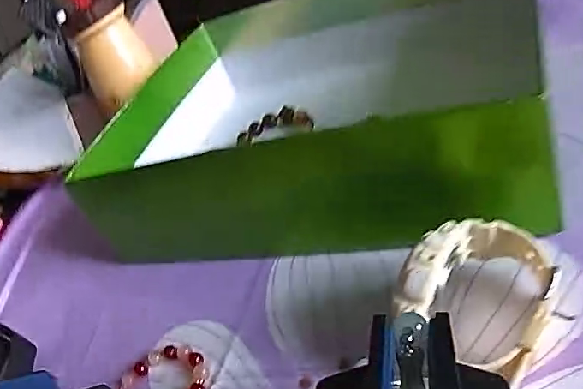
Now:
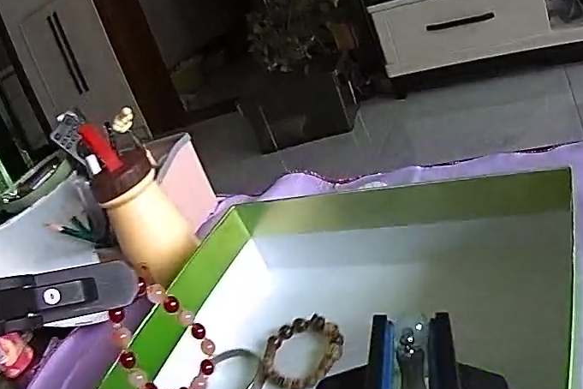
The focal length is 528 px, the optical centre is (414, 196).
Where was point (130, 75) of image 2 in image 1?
hidden
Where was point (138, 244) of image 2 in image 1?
[107, 76]
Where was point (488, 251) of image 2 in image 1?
[453, 38]
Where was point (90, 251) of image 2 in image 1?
[58, 102]
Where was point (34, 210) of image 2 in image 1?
[2, 82]
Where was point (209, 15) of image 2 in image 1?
out of view
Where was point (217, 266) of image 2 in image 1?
[186, 78]
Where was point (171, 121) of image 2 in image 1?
hidden
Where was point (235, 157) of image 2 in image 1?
hidden
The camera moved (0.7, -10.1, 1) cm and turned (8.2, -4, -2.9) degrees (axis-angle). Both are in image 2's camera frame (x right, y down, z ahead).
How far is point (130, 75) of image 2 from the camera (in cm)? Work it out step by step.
Match in image 1: hidden, so can't triangulate
Estimated depth ≈ 239.9 cm
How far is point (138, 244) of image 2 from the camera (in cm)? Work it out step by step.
Match in image 1: (107, 76)
Lens distortion: too large to triangulate
Estimated depth ≈ 41.6 cm
